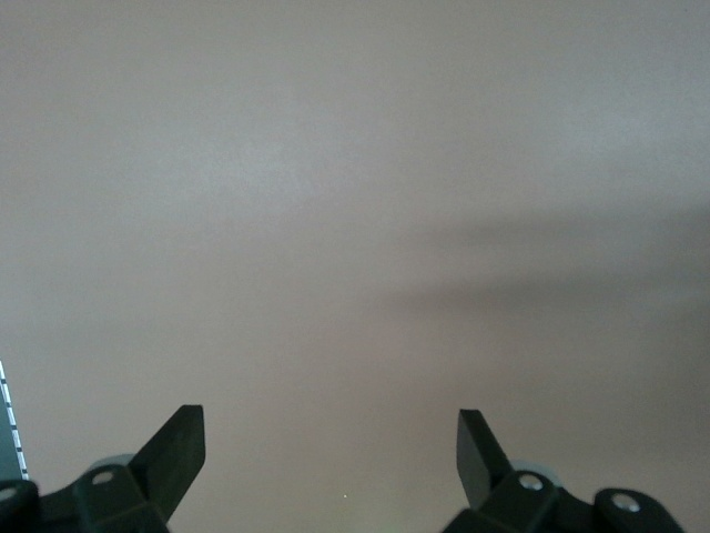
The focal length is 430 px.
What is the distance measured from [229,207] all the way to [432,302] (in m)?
0.314

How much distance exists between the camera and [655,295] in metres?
0.586

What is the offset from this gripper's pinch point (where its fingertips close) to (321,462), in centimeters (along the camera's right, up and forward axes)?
(-4.7, -23.3, 49.7)

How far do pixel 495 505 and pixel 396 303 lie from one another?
0.507 metres

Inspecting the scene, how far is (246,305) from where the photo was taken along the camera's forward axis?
24.56 inches

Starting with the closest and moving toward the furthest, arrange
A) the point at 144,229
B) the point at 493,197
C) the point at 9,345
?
the point at 493,197 → the point at 144,229 → the point at 9,345

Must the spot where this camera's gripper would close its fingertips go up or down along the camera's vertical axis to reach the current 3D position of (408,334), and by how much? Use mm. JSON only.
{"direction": "down", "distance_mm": 29}

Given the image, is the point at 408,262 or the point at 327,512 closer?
the point at 408,262

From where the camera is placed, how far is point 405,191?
58.2 cm

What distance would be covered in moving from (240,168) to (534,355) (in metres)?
0.489

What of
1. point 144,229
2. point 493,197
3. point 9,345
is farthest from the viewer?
point 9,345

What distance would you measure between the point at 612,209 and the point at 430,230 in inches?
9.55

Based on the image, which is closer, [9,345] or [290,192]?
[290,192]

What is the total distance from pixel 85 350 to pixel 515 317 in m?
0.641

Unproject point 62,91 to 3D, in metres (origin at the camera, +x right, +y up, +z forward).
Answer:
(-0.407, 0.247, 0.586)

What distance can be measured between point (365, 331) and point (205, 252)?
25.5 cm

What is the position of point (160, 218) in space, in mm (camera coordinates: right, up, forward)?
(-282, 75, 609)

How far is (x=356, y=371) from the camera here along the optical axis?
24.85 inches

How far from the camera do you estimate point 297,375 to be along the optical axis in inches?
25.14

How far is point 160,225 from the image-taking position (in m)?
0.611

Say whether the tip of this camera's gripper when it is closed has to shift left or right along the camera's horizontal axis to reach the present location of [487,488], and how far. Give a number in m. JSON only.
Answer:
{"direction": "right", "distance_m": 0.046}

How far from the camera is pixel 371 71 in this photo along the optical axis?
1.831ft

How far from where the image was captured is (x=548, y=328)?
0.602m

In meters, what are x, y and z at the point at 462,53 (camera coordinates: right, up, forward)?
(0.133, 0.279, 0.548)

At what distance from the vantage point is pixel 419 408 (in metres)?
0.635

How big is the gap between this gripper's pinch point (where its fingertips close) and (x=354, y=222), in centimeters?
44.9
